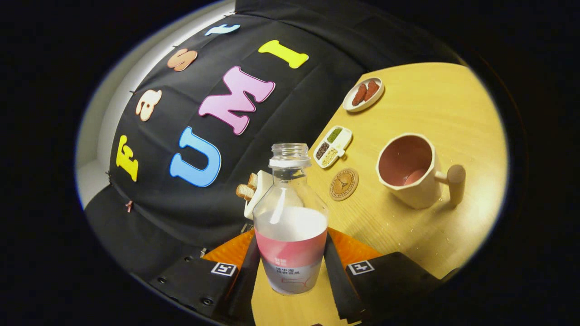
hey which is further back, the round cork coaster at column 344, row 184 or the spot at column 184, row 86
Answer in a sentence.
When the round cork coaster at column 344, row 184 and the spot at column 184, row 86 are compared by camera distance, the farther is the spot at column 184, row 86.

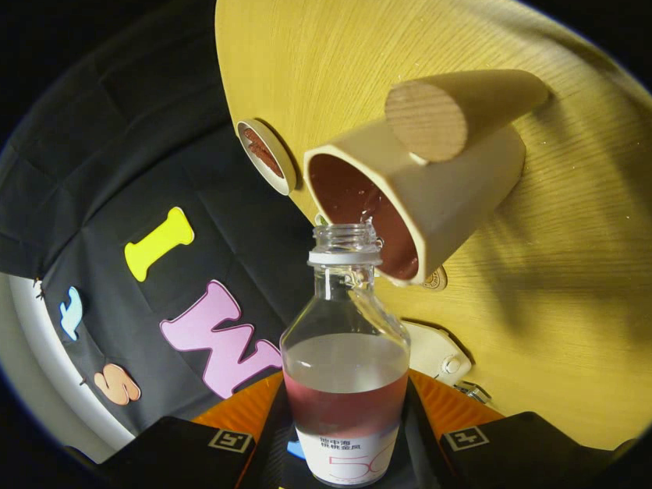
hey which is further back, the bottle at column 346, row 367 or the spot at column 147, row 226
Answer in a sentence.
When the bottle at column 346, row 367 and the spot at column 147, row 226 are compared by camera distance, the farther is the spot at column 147, row 226.

